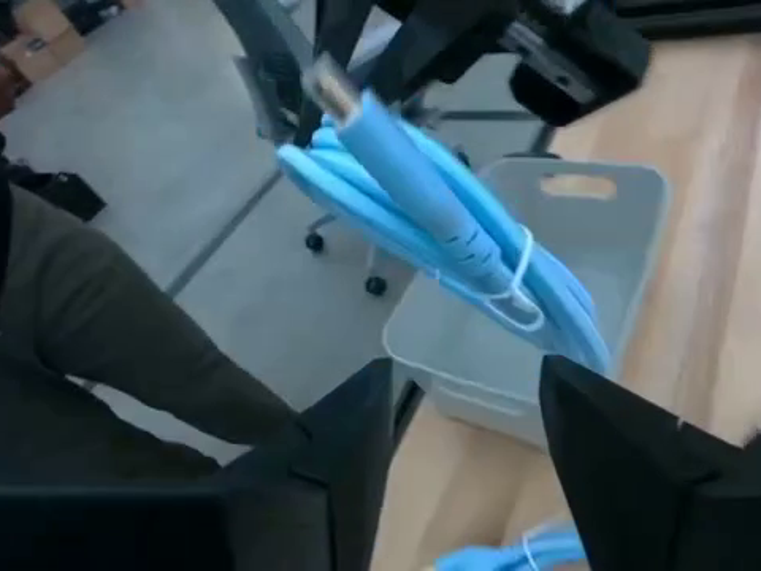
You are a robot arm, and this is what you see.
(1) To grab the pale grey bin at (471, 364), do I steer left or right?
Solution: Right.
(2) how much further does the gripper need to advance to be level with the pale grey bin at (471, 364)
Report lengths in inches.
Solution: 10.0 in.
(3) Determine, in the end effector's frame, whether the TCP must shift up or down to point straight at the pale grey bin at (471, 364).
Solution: Down.
